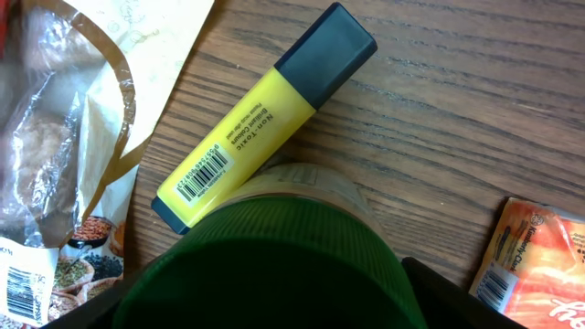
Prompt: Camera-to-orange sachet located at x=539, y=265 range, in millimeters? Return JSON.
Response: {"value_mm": 103}

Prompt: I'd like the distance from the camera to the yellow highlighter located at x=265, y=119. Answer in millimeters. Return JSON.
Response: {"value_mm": 117}

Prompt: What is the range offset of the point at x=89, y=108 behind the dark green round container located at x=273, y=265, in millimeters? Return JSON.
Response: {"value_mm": 70}

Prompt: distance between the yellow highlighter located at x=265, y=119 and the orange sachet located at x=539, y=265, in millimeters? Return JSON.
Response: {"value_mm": 112}

